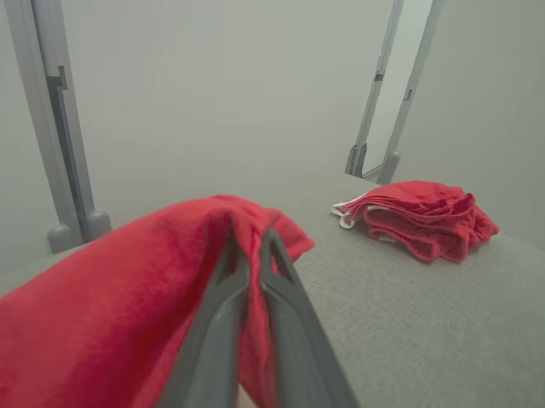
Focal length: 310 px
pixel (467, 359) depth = 10.2 inches
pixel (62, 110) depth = 18.9 inches
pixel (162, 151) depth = 25.1 inches
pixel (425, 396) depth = 8.7 inches
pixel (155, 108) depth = 23.4 inches
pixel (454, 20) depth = 33.3 inches
